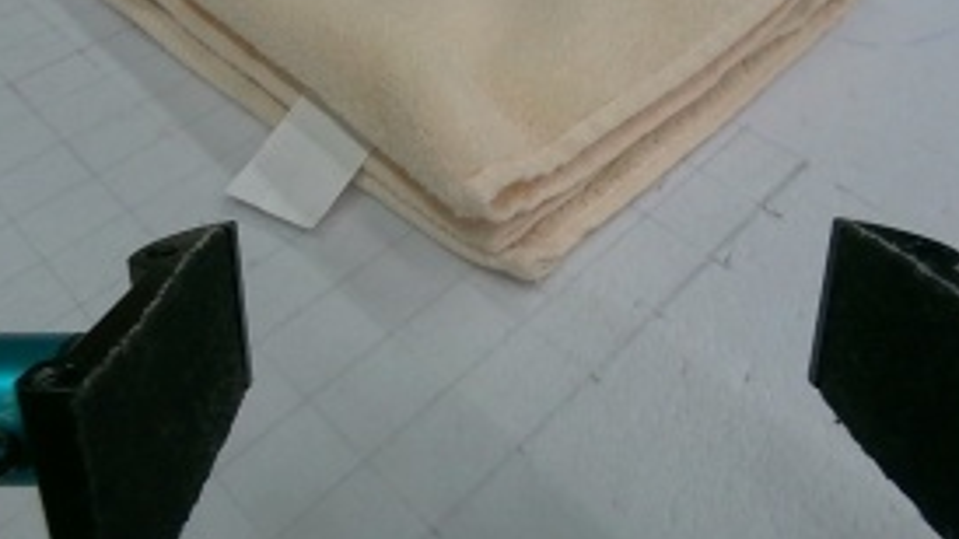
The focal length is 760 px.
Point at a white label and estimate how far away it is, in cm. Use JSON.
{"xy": [292, 187], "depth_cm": 20.0}
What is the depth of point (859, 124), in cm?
21.9
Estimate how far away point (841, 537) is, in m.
0.139
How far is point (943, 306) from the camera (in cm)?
7.9
